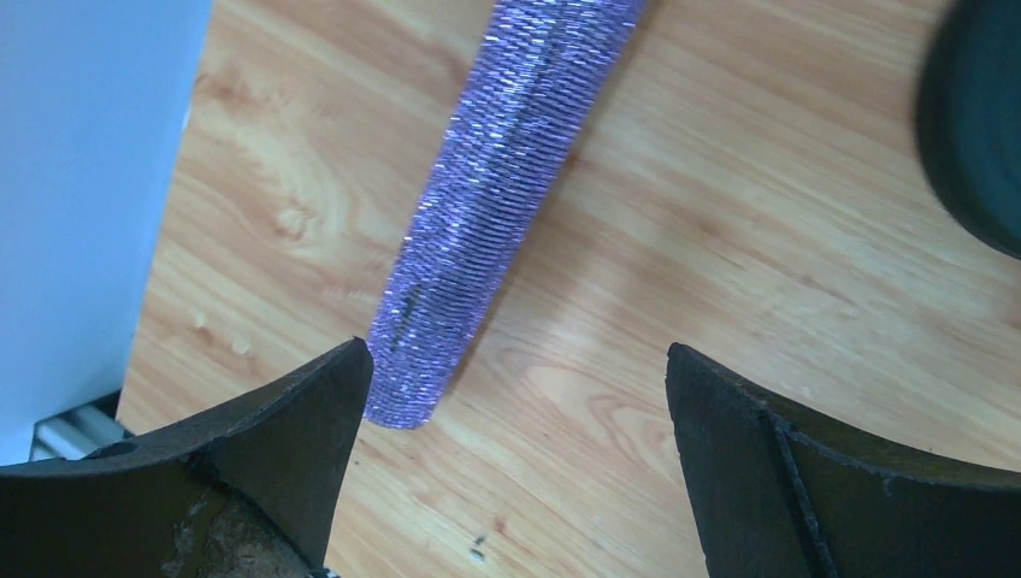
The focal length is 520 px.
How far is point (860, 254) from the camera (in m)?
0.175
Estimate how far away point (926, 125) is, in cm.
15.6
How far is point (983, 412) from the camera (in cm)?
17.6
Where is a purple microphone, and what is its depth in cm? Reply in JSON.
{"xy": [554, 41], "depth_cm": 15.1}
